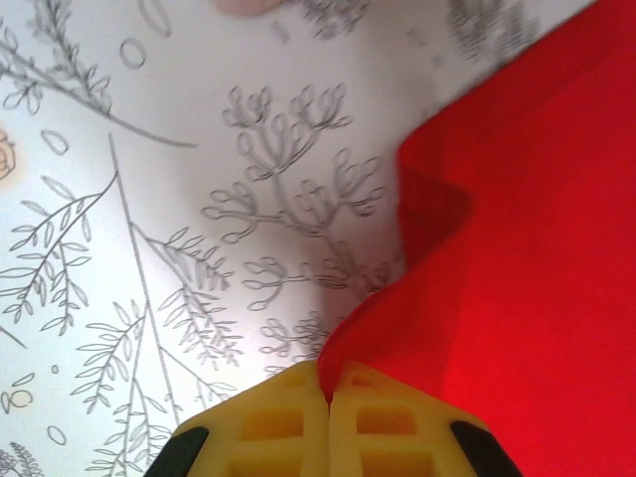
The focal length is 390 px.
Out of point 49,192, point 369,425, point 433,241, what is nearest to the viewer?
point 369,425

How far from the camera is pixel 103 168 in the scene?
4.06 inches

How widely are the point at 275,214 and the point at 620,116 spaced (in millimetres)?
115

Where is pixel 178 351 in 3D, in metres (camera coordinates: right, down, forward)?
(-0.045, 0.035, 0.122)

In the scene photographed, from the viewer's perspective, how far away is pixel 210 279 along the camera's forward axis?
0.12m

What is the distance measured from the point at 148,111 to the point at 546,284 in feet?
0.46

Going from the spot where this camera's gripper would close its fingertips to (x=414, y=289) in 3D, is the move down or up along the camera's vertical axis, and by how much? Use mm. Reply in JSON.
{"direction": "up", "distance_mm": 18}

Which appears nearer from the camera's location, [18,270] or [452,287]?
[18,270]

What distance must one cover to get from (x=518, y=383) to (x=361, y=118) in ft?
0.39

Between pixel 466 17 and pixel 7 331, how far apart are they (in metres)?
0.16

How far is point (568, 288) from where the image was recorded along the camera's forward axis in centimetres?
14.0

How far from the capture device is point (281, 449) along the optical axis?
0.06 meters

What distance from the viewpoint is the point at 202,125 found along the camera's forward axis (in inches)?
4.13

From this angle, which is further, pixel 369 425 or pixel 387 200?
pixel 387 200

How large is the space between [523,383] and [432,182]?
0.299 feet

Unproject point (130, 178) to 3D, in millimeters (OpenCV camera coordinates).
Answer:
(-52, -17, 105)

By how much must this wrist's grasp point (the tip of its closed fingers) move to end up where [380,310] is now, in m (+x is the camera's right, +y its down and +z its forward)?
(0.017, -0.011, 0.033)

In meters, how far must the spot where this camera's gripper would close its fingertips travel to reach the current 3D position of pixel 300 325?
0.04

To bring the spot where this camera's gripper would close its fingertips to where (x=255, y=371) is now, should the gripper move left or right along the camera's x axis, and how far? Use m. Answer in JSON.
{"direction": "left", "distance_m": 0.024}

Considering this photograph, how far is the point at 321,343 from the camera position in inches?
5.15

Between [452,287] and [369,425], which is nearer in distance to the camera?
[369,425]

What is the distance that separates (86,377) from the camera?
0.12 metres

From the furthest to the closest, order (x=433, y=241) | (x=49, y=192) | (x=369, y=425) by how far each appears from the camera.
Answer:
(x=433, y=241) > (x=49, y=192) > (x=369, y=425)

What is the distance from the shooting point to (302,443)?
60 millimetres

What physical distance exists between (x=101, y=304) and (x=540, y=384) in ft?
0.53

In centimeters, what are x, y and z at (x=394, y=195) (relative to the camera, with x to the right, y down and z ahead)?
(2.3, -1.4, 12.1)

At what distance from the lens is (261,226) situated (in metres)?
0.12
